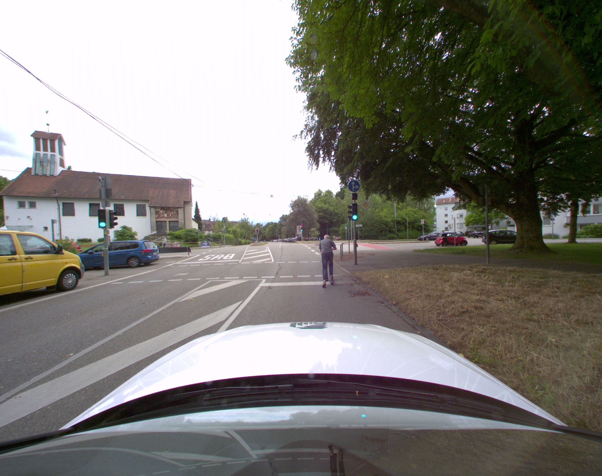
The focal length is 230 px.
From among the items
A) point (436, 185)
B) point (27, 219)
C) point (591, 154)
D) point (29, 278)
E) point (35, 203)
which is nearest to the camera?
point (29, 278)

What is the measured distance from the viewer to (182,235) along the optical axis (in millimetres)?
35132

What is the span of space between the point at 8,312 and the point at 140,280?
3.75 meters

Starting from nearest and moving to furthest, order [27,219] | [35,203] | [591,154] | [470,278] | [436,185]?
1. [470,278]
2. [591,154]
3. [436,185]
4. [27,219]
5. [35,203]

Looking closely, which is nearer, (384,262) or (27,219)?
(384,262)

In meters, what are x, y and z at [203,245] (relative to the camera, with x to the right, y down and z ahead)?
(-15.27, 1.30, 33.79)

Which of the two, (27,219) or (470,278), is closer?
(470,278)

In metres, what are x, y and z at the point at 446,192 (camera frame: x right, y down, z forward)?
(10.43, -3.23, 16.68)

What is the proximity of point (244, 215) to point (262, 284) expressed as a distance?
57.2 metres

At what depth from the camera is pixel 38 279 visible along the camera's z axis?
21.1ft

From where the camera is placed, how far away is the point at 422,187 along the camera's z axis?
1537 centimetres

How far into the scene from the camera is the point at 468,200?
16.8m

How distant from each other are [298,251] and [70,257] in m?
15.8

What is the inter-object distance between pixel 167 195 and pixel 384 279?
48297 millimetres

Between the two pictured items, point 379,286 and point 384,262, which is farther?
point 384,262

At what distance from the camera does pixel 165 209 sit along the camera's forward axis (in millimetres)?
41744

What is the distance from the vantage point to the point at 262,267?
36.6 feet

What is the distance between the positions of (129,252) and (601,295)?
58.3 feet

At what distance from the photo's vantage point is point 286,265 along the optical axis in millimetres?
12174

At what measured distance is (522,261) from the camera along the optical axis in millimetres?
9009

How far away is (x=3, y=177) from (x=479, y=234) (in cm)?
10999

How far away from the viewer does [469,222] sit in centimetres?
5670

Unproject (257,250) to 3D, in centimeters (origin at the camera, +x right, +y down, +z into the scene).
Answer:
(-478, 141, 2259)
